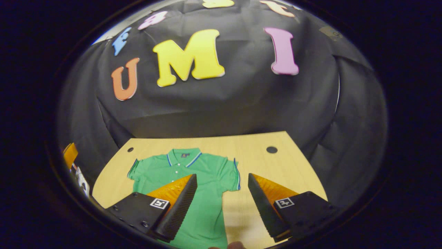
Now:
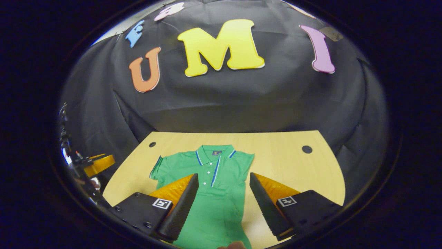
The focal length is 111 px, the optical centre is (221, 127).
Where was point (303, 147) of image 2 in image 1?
[268, 148]
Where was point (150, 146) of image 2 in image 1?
[128, 151]
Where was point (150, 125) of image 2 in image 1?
[128, 132]
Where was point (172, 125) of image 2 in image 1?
[147, 131]
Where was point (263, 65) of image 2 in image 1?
[223, 73]
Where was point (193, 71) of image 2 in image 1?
[164, 81]
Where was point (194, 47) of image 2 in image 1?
[165, 59]
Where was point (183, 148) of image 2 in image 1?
[156, 152]
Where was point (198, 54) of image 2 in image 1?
[168, 65]
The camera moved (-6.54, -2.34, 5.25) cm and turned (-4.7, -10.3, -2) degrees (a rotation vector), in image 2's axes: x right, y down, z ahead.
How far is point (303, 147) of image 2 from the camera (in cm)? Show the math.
Same point in image 1: (268, 148)
Lens distortion: too large to triangulate
Estimated depth ≈ 39.2 cm
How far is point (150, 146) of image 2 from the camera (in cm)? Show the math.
Same point in image 1: (128, 151)
Lens distortion: too large to triangulate
Estimated depth ≈ 58.1 cm
